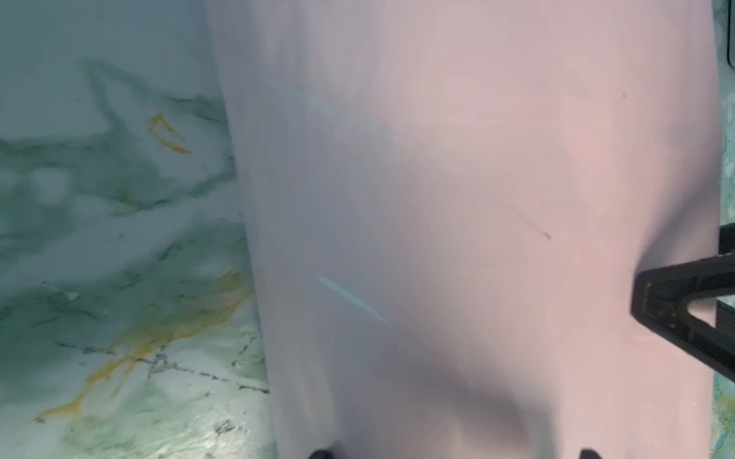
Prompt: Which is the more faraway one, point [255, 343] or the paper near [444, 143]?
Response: point [255, 343]

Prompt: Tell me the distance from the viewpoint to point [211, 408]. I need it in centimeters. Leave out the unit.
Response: 14.4

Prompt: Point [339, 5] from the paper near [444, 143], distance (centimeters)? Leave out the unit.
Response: 3.6

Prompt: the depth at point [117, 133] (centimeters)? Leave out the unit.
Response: 12.8

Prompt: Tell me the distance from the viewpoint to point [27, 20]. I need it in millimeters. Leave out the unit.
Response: 119

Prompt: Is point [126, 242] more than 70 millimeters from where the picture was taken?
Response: Yes

